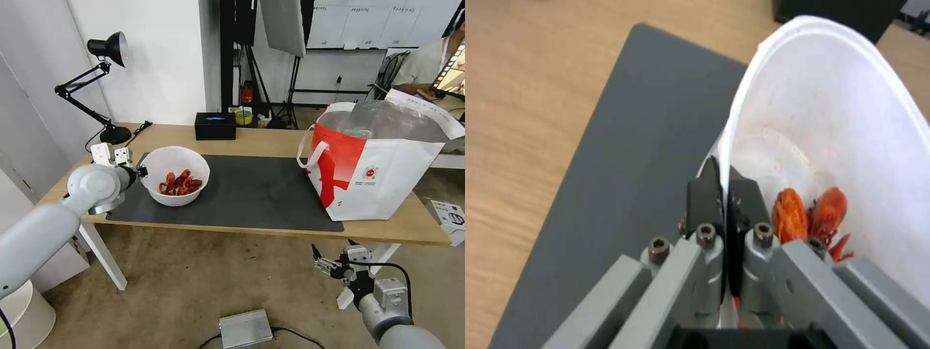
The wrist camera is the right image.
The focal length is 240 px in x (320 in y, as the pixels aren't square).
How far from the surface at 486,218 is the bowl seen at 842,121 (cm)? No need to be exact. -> Roughly 33 cm in a straight line.
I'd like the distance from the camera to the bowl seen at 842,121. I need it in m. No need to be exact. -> Roughly 0.21 m from the viewpoint.
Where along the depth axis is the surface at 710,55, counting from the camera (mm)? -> Around 357 mm.
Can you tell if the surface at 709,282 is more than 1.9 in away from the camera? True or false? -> True.
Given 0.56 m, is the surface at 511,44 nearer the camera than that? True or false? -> True.
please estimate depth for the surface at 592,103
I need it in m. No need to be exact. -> I'd say 0.28 m.
